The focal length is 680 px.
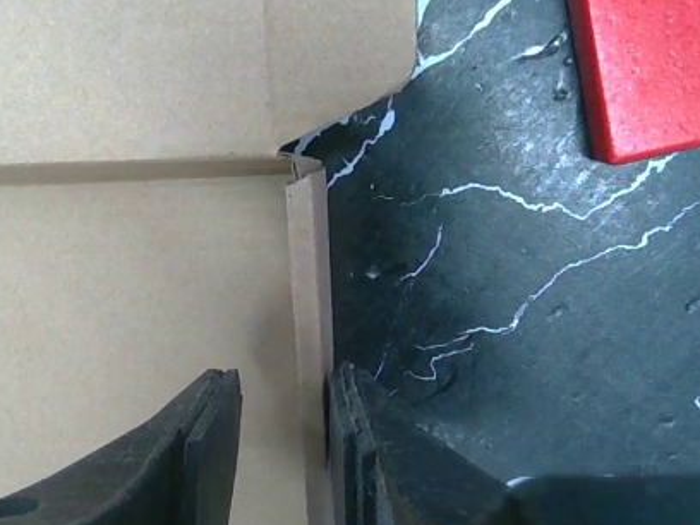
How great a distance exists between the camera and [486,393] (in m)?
0.166

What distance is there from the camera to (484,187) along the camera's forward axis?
156mm

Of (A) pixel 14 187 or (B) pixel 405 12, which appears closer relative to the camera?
(B) pixel 405 12

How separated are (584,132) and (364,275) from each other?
58 mm

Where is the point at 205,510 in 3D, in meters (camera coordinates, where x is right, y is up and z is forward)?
(-0.024, -0.042, 0.110)

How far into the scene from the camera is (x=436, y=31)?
15.0 centimetres

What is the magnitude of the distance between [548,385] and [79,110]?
121 mm

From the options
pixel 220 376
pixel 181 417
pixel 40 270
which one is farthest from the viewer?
pixel 40 270

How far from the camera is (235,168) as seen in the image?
0.144 metres

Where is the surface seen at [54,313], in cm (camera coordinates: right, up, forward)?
(-7.5, -1.3, 16.6)

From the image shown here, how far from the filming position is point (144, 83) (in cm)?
12.6

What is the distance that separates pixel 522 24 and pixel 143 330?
0.112m

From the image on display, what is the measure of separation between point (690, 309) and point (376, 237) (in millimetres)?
74

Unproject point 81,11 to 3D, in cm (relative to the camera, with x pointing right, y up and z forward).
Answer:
(-4.9, 4.6, 12.4)

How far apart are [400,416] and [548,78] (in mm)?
83

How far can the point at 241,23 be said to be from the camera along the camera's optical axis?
121mm

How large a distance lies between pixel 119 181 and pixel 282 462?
8.1 cm

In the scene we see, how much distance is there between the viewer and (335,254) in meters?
0.162

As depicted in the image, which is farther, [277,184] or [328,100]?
[277,184]

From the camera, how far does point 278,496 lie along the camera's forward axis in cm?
17.3

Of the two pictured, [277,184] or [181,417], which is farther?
[277,184]

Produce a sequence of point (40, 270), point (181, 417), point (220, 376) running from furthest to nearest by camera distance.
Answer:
point (40, 270) > point (220, 376) > point (181, 417)

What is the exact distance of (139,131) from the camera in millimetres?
128
